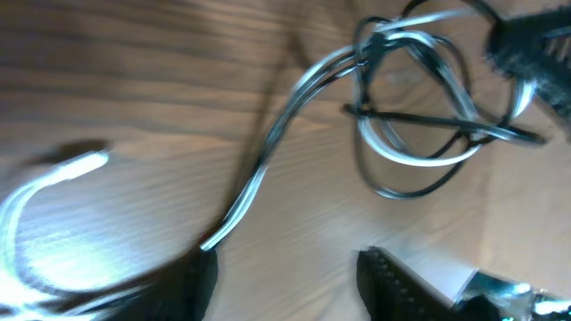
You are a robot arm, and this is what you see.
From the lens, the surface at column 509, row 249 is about 740 millimeters away.
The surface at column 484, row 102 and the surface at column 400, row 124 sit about 365 millimeters from each other.
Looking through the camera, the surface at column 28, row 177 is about 129 millimeters away.
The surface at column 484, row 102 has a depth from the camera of 592 millimeters.
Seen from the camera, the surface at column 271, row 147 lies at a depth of 222 millimeters.
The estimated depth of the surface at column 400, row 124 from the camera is 357 millimeters.
